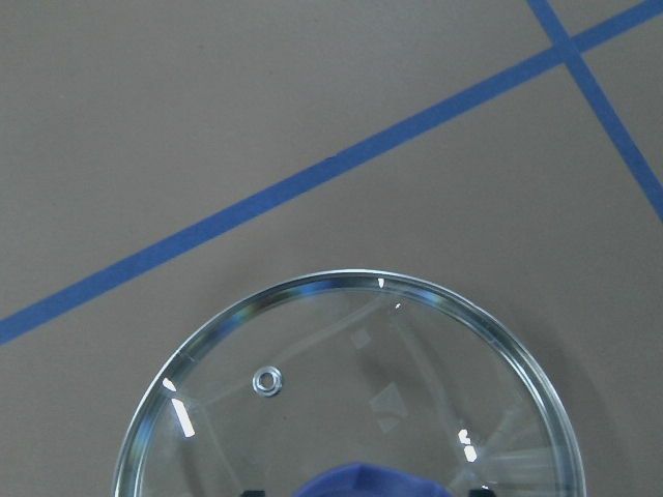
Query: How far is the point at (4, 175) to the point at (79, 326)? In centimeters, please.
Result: 7.7cm
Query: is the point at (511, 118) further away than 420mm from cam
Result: no
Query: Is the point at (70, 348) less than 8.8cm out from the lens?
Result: no
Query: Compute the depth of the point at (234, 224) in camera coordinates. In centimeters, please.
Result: 22.1cm
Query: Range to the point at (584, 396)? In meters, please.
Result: 0.222m
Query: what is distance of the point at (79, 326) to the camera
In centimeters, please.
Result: 21.1cm
